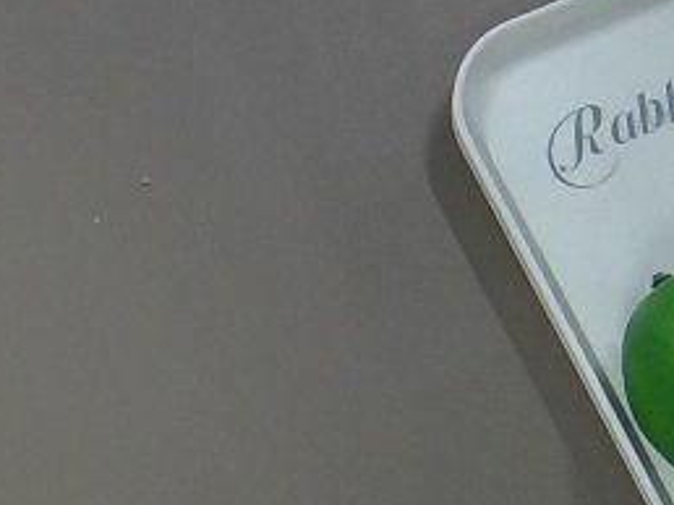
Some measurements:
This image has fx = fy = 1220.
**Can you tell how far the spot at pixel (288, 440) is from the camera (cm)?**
39.7 centimeters

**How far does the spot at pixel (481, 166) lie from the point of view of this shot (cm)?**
42.7 centimeters

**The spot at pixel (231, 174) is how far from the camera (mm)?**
424 millimeters

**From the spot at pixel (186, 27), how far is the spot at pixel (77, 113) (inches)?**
2.0 inches

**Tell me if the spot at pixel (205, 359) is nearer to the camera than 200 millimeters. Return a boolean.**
false

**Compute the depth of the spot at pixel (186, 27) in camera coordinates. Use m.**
0.439 meters

